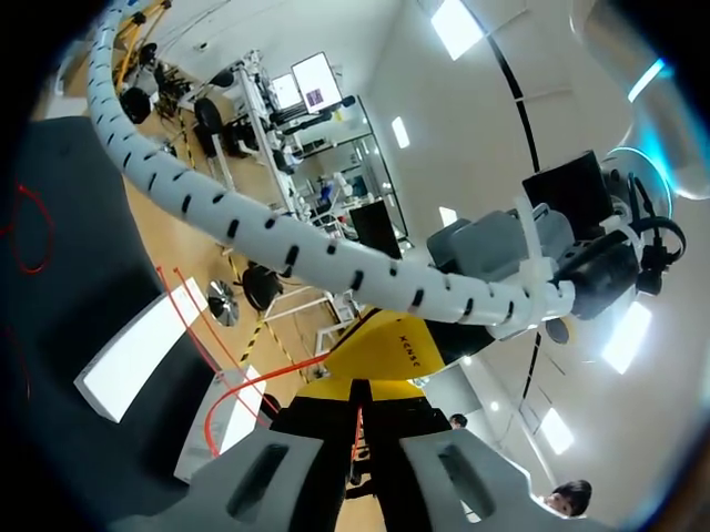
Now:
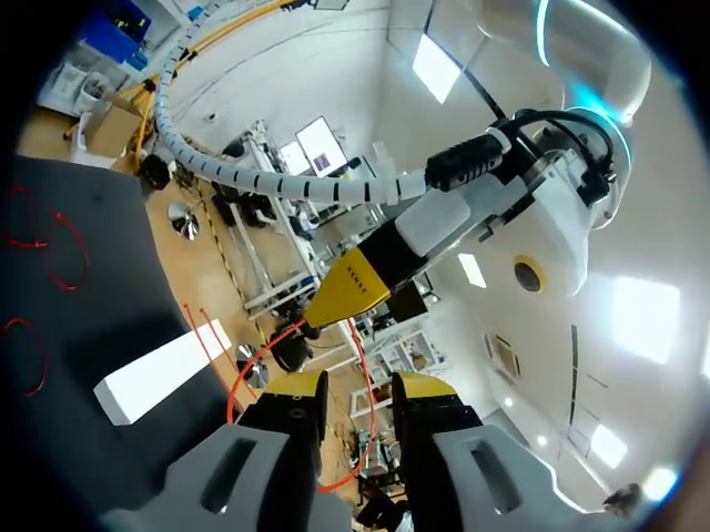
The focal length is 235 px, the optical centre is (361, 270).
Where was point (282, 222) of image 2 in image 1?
[264, 153]
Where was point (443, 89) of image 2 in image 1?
[459, 48]
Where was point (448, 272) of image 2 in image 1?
[424, 220]
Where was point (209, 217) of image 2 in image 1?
[188, 148]
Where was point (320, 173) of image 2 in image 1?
[311, 108]
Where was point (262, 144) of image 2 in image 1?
[253, 74]
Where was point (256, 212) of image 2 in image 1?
[239, 142]
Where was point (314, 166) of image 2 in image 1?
[306, 101]
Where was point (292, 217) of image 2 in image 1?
[276, 151]
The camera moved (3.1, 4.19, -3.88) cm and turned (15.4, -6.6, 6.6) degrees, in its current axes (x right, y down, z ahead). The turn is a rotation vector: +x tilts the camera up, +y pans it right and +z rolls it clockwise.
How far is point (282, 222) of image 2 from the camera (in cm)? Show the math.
Same point in image 1: (264, 153)
Lens distortion: too large to triangulate
Depth ≈ 181.6 cm
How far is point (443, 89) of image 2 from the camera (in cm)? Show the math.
Same point in image 1: (459, 48)
Lens distortion: too large to triangulate
Depth ≈ 170.5 cm
